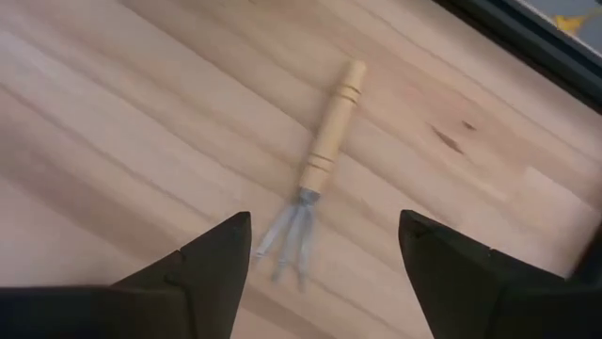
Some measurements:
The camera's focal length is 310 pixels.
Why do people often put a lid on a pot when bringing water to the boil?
A lid keeps the heat in, so the water boils faster.

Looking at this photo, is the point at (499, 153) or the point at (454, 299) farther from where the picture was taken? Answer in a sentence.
The point at (499, 153) is the more distant one.

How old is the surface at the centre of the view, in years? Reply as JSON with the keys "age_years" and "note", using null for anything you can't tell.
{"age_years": null, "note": "The photo doesn't show how old the surface is."}

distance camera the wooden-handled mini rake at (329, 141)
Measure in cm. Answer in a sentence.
I'd estimate 22.0 cm.

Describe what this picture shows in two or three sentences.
A small three-pronged rake with a light wooden handle and grey metal tines lies on a pale wooden surface with visible grain. Two dark gripper fingers reach in from the bottom of the view. At the upper right there is a dark edge with a greyish area and a bit of yellow beyond it.

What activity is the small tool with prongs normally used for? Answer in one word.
Gardening

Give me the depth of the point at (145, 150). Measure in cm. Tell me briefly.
Somewhere near 21.5 cm.

